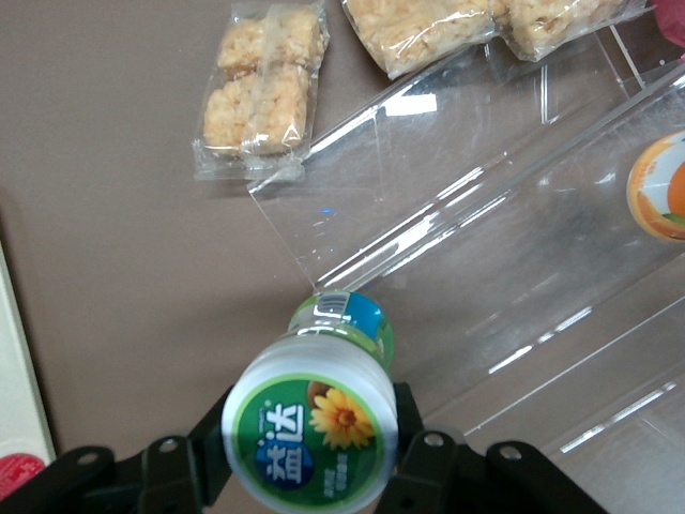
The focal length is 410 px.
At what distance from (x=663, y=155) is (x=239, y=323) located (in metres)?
0.262

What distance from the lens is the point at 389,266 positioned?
0.290m

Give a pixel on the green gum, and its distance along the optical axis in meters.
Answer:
(310, 437), 0.118 meters

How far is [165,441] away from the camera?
106mm

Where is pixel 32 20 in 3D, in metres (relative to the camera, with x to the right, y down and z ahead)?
(-0.210, -0.158, 0.273)

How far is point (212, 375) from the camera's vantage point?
0.299m

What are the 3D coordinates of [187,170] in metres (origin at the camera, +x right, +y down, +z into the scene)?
(-0.110, -0.060, 0.284)

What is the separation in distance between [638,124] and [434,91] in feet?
0.468

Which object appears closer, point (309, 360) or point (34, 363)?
point (309, 360)

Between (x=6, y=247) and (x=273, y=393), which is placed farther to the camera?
(x=6, y=247)

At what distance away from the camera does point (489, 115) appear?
27.9 cm

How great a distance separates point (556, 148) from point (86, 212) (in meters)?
0.329

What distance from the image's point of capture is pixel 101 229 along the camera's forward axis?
0.945 feet

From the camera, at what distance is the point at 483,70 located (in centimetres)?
27.5

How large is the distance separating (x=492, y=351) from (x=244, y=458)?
0.223 m

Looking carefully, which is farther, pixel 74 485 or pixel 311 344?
pixel 311 344

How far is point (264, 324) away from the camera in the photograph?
0.968 ft

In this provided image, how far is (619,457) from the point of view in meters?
0.308
